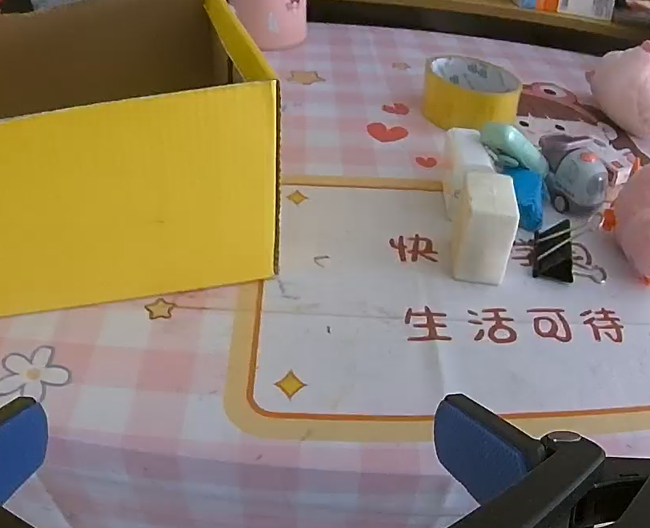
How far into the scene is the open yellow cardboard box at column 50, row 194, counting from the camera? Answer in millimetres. 253
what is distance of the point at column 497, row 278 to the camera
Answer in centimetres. 33.9
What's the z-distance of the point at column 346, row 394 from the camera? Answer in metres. 0.277
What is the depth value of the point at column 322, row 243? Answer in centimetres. 36.1
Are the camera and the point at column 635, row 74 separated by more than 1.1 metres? No
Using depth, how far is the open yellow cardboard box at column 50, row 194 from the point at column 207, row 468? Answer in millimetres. 145
